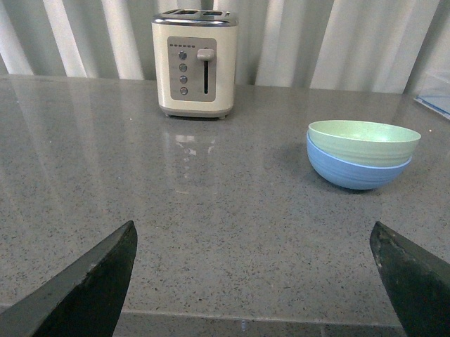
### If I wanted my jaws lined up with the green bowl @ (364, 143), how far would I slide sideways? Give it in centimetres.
Right 14.7 centimetres.

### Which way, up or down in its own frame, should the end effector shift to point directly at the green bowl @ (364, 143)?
Down.

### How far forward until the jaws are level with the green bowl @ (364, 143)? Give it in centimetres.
20.8 centimetres.

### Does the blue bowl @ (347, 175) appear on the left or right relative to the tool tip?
Right.

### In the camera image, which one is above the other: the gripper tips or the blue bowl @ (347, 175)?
The blue bowl @ (347, 175).

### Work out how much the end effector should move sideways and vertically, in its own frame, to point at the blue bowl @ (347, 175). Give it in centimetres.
Right 14.1 centimetres / down 10.4 centimetres.

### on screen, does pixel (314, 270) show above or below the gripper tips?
Below.

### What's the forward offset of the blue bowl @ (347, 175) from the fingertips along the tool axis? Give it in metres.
0.216 metres.

